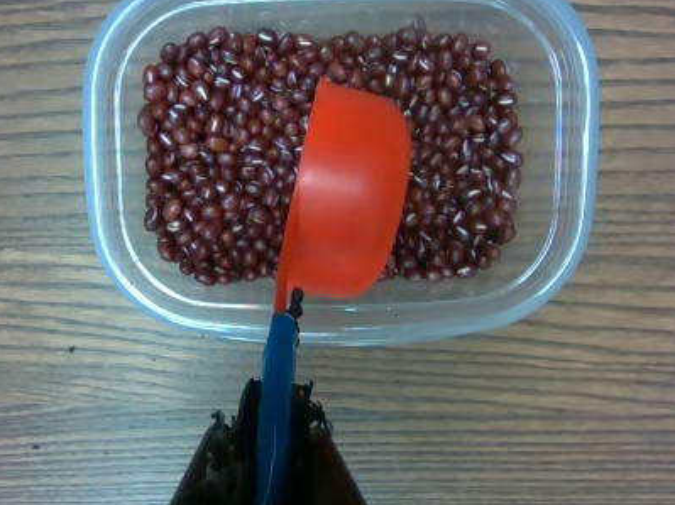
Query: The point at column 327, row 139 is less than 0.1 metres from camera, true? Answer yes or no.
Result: No.
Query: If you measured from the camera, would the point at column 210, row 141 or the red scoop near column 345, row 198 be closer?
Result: That's the red scoop near column 345, row 198.
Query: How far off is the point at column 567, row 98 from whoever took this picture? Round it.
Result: 0.18 metres from the camera.
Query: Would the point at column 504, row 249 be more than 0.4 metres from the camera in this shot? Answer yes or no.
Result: No.
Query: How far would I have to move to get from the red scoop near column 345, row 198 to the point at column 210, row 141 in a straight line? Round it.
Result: approx 0.08 metres
